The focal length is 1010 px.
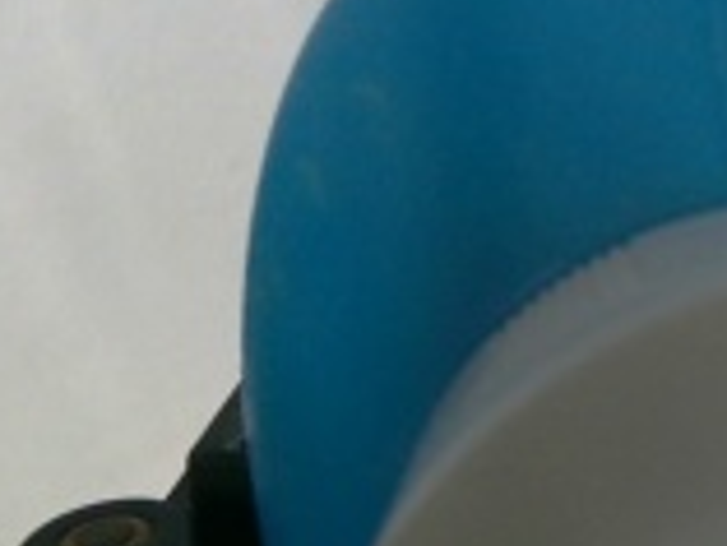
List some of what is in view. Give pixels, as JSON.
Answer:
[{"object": "bottle", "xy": [696, 90]}]

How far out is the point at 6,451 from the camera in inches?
12.04

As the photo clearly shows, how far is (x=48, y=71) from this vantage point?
0.936ft

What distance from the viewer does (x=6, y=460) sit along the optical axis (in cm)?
30.6

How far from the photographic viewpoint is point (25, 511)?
308mm

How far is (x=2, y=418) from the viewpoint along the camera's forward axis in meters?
0.305

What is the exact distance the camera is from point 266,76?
0.273 metres

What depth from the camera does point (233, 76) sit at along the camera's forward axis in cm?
27.5
